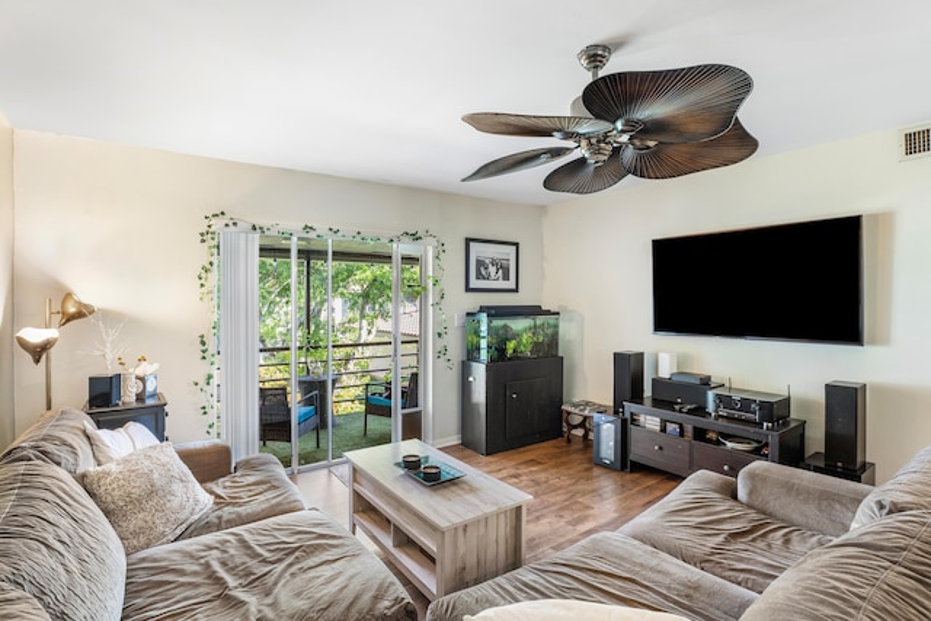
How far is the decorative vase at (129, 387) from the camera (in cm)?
293.8
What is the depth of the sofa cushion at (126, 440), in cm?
215.8
